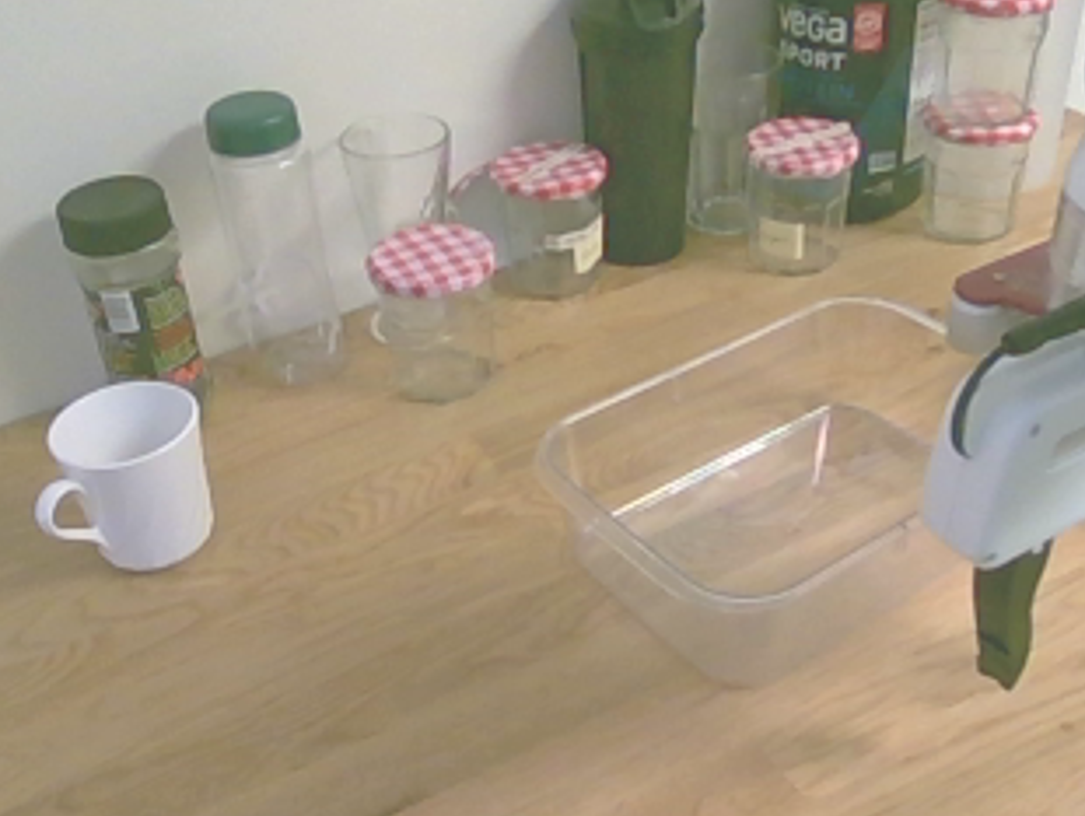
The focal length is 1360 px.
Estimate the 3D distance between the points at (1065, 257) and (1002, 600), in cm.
15.2
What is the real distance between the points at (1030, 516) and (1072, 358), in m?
0.06
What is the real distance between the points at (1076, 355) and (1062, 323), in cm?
1.8
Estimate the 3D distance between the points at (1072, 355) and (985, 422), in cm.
4.3
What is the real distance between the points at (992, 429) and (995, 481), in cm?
2.0
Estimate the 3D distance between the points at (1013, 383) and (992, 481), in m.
0.04
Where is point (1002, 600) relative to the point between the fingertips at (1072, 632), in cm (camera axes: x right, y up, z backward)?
-4.9, 2.0, 4.9
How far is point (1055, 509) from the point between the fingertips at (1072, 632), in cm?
12.6
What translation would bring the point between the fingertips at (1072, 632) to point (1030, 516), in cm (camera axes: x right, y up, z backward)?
-5.8, 5.8, 10.7
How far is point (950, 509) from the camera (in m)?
0.52
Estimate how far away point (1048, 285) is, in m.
0.52
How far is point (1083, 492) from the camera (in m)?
0.53
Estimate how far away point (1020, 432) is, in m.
0.49
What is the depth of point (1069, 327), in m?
0.49
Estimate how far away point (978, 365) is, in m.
0.48
